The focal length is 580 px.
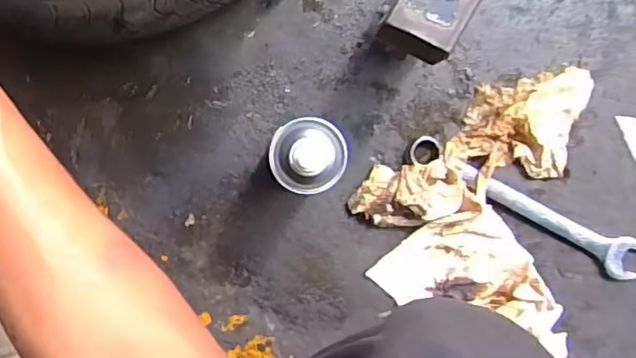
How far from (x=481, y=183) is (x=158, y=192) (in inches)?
13.76

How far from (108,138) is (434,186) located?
0.362m

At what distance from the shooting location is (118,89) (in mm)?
625

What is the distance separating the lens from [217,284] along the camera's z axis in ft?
2.140

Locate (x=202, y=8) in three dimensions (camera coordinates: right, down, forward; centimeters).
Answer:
(-11.6, -17.1, 55.6)

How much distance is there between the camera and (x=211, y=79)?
24.75 inches

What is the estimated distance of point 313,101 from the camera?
640mm

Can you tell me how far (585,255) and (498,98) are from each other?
0.188 m

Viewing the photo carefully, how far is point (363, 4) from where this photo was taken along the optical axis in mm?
634

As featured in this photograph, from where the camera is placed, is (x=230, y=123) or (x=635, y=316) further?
(x=635, y=316)

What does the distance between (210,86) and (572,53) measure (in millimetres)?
385

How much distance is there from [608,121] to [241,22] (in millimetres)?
397

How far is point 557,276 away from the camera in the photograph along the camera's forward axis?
685 millimetres

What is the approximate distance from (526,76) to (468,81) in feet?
0.189

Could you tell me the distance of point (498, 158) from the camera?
653 millimetres

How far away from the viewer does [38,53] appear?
0.599 metres

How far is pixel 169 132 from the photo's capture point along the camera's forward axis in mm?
632

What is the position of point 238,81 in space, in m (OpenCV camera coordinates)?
(-0.090, -0.109, 0.630)

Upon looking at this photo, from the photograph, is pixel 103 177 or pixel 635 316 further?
pixel 635 316

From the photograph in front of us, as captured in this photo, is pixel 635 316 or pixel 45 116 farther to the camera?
pixel 635 316

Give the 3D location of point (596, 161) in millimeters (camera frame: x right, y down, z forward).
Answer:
(296, -22, 693)
